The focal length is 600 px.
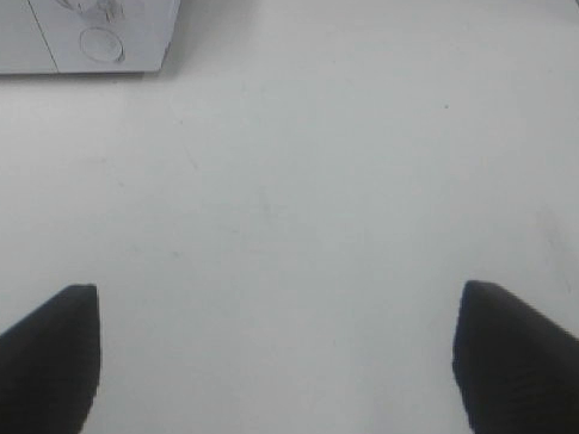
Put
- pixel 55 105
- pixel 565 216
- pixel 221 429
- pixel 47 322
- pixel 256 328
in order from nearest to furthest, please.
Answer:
pixel 47 322, pixel 221 429, pixel 256 328, pixel 565 216, pixel 55 105

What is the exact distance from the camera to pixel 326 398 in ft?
1.198

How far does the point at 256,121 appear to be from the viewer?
19.82 inches

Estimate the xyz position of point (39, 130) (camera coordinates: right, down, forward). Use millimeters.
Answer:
(-214, -74, 505)

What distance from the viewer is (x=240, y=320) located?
397mm

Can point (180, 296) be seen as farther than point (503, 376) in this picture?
Yes

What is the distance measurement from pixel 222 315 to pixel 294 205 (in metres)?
0.101

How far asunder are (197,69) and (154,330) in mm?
259

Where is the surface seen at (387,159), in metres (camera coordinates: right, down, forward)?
(0.078, -0.046, 0.475)

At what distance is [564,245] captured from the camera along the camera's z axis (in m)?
0.424

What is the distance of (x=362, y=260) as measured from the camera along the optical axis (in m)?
0.420

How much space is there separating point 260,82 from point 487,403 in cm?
45.2

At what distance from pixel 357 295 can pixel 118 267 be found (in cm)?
16.8

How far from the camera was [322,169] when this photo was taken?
47.0 centimetres

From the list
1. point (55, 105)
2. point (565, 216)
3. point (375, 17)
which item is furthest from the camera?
point (375, 17)

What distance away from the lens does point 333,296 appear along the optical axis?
0.405 meters

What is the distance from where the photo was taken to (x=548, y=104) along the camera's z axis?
0.506 m

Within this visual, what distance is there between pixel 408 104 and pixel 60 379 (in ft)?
1.479

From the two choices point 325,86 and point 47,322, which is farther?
point 325,86

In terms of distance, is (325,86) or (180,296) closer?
(180,296)

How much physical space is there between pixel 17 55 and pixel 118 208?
178 millimetres

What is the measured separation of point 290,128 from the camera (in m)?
0.498

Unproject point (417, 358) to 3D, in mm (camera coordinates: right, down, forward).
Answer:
(79, 87, 378)
